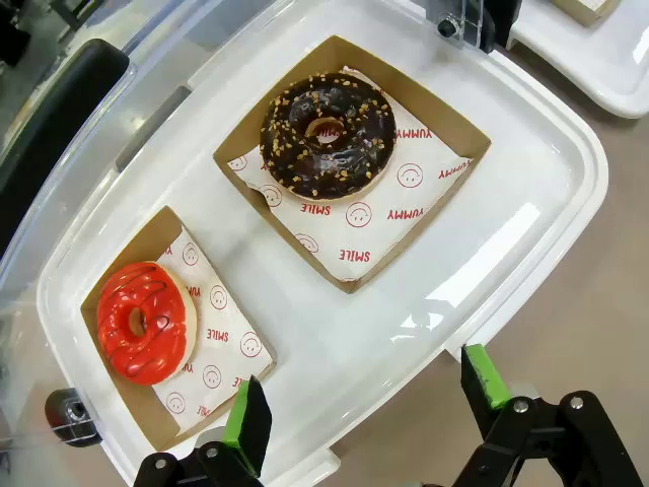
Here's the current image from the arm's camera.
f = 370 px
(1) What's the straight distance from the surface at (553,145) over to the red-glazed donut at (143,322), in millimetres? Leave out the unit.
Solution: 329
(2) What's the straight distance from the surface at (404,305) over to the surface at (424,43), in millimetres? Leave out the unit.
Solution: 208
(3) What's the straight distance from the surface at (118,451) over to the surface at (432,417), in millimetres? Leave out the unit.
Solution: 234
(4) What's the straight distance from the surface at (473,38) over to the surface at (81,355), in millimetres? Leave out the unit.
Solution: 390
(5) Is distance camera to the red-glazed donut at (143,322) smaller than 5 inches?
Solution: No
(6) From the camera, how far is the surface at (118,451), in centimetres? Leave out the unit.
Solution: 22.3
